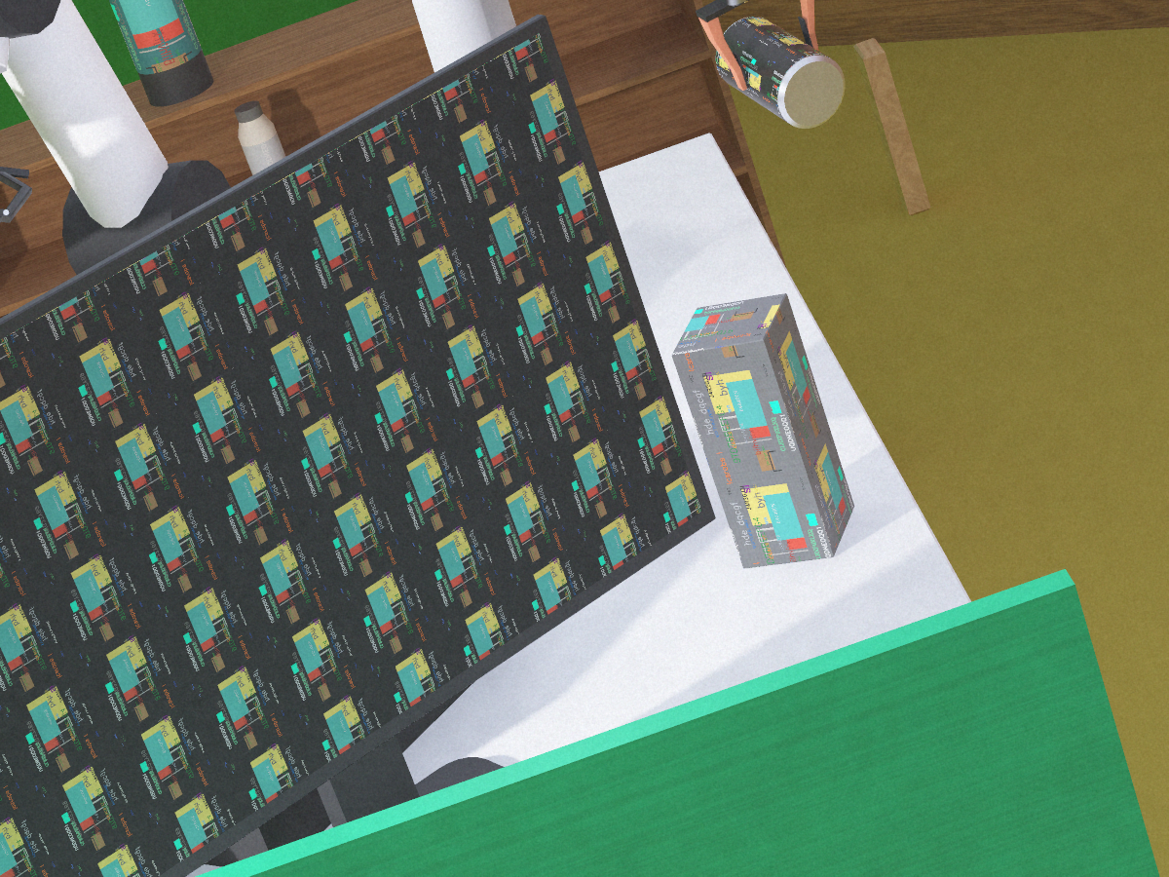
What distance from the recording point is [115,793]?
210.3 centimetres

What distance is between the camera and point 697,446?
2.700 meters

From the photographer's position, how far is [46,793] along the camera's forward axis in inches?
81.67

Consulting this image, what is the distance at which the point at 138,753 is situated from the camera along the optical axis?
2.108 metres

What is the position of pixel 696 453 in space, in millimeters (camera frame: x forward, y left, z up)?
(2689, -88, -12)

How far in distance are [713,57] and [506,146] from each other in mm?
1677

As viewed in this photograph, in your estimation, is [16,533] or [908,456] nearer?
[16,533]

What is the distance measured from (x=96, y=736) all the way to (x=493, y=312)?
37.6 cm

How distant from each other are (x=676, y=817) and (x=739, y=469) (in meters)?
0.613

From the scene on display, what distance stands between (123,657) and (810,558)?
1.938 feet

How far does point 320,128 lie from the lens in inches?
155.98

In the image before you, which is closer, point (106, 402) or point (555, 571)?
point (106, 402)

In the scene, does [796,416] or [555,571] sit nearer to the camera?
[555,571]

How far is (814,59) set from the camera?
2.913 metres

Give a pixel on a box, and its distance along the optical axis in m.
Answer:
(764,431), 2.430 m

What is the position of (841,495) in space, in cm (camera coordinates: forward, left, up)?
(250.1, -18.8, -4.2)

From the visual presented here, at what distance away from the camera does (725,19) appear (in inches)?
219.07

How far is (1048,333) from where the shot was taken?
4.302 metres
